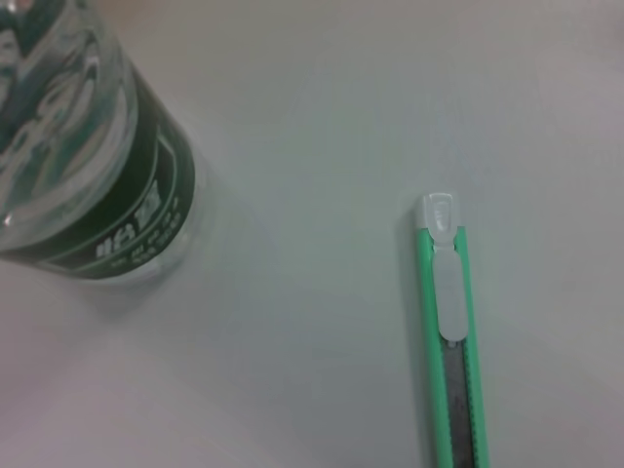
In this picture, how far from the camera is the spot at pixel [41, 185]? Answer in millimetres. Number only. 110
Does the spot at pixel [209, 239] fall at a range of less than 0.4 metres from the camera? Yes.
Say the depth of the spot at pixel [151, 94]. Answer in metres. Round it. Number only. 0.15
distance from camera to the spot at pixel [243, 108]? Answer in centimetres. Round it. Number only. 21
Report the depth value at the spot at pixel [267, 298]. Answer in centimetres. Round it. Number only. 20
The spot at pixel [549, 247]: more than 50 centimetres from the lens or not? No.
